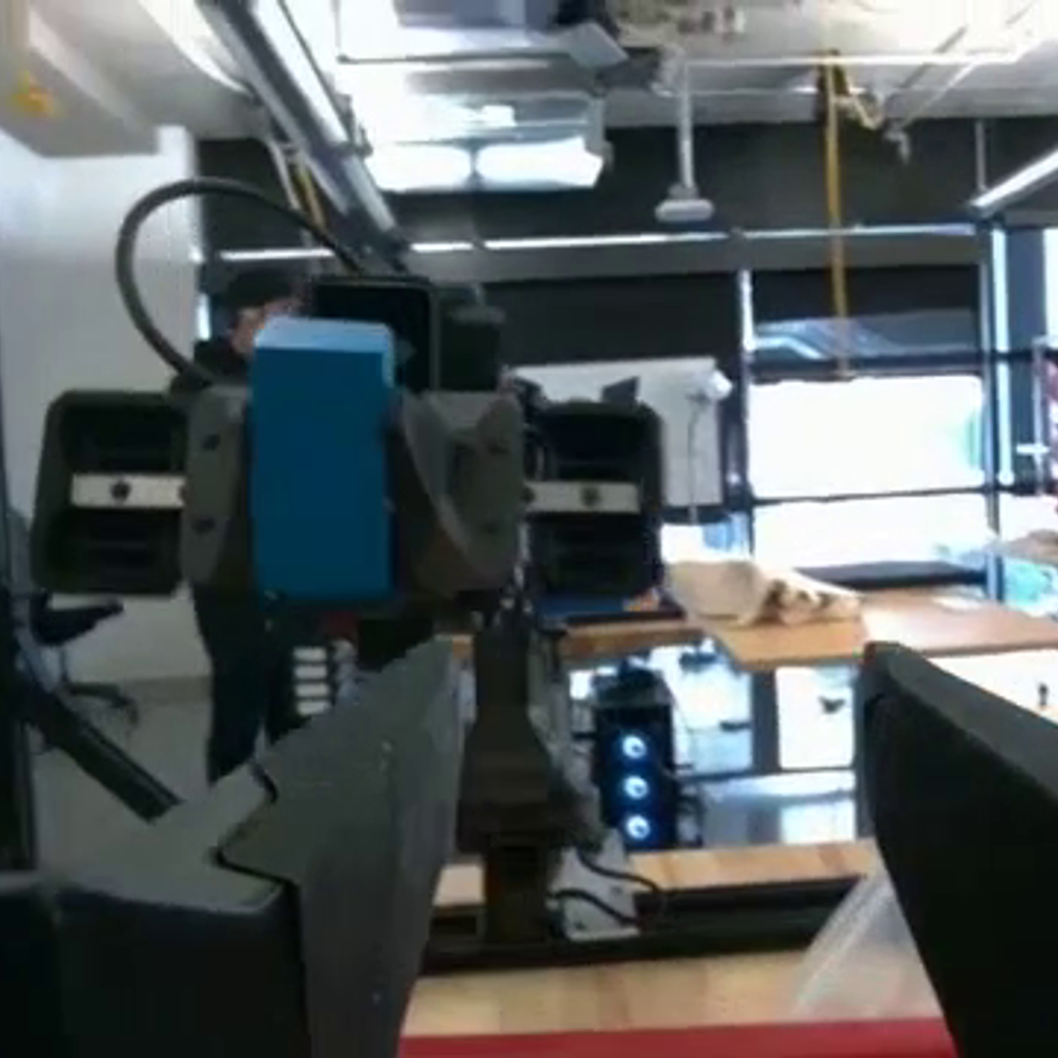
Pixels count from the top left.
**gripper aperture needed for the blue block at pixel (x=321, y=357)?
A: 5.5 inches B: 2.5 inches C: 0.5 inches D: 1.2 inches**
D

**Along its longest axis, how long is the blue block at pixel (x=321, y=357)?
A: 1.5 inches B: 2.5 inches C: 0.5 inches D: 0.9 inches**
B

